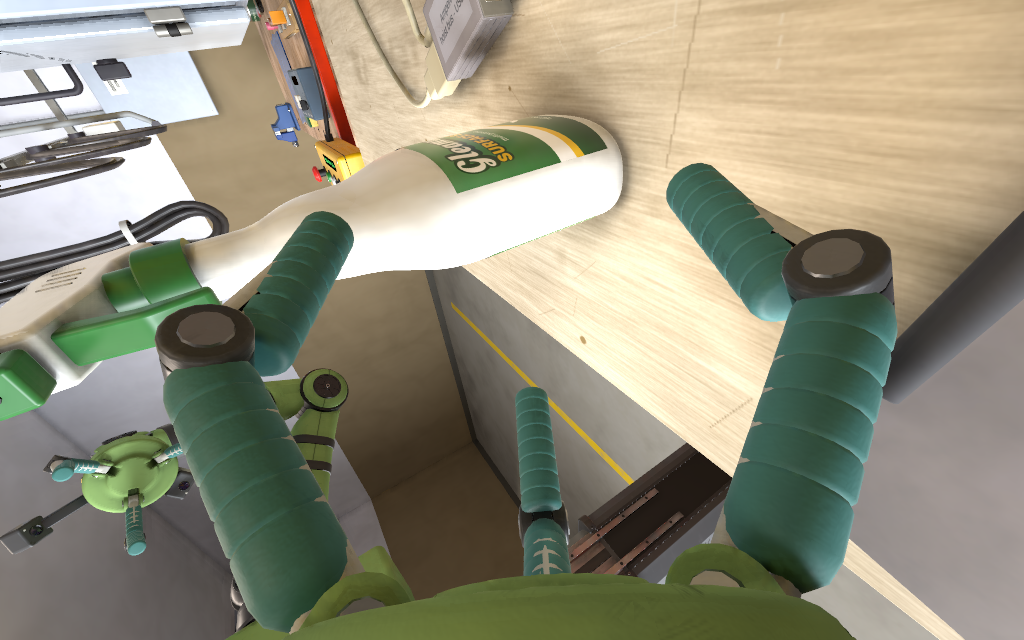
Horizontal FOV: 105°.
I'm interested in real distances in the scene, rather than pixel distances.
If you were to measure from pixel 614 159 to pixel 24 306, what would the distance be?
249 mm

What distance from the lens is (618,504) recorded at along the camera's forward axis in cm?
75.2

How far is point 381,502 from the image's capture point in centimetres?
541.8

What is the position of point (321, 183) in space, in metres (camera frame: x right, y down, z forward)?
(-1.672, -1.198, 3.465)

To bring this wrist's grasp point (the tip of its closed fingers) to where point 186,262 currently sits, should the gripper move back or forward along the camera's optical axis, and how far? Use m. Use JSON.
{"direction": "forward", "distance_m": 0.032}

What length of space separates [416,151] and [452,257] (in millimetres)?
59

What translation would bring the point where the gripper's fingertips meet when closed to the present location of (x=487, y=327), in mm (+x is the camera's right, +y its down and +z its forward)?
(-221, 78, 3413)

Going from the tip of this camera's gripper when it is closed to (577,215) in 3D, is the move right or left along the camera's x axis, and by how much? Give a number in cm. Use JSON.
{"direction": "right", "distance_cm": 3.4}

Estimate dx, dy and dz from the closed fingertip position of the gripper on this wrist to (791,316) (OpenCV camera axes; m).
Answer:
(0.045, 0.010, -0.064)

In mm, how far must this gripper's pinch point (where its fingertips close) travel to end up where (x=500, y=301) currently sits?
2904

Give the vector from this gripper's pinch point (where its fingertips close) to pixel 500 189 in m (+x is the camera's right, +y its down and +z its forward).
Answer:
(-0.007, -0.049, 0.051)

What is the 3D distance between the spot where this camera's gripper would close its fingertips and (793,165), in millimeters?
115

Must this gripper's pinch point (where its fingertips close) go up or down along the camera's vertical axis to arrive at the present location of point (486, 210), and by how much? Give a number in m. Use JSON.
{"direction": "up", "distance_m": 0.039}

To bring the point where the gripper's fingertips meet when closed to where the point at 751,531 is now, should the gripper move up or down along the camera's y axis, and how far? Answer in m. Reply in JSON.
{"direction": "down", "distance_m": 0.038}

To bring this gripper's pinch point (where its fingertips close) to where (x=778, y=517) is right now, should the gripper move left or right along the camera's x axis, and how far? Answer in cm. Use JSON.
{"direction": "right", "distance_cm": 3.2}

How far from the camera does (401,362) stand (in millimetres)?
4743

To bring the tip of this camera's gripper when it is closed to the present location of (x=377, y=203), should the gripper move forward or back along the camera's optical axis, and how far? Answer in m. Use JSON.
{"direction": "forward", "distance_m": 0.044}

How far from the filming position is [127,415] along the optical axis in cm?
346.8

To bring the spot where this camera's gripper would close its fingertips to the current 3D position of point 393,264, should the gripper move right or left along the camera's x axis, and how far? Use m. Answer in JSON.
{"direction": "left", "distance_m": 0.057}

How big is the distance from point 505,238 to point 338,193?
0.080 m
